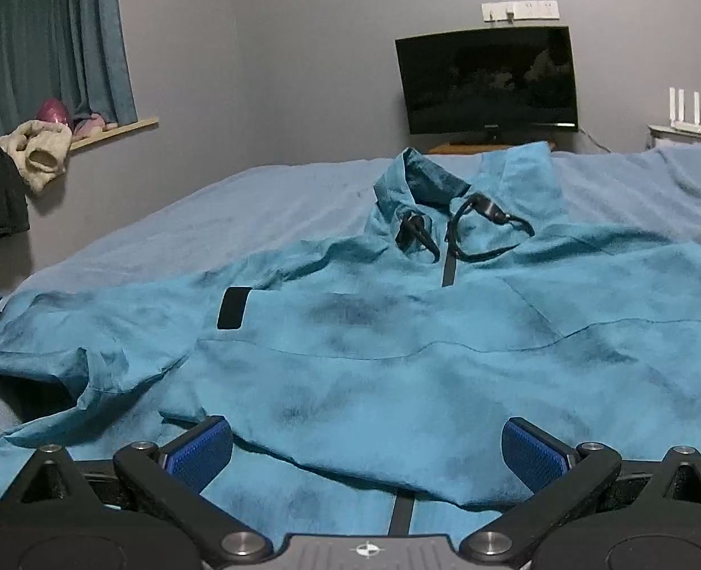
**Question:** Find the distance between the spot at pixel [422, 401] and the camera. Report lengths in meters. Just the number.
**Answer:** 0.3

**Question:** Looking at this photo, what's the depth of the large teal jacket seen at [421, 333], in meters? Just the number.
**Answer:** 0.4

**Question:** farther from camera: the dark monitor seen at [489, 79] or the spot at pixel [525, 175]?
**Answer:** dark monitor seen at [489, 79]

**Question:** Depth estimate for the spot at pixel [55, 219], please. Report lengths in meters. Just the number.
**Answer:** 1.5

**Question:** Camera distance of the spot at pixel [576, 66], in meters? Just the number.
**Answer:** 1.5

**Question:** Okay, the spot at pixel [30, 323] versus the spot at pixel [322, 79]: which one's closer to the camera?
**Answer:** spot at pixel [30, 323]

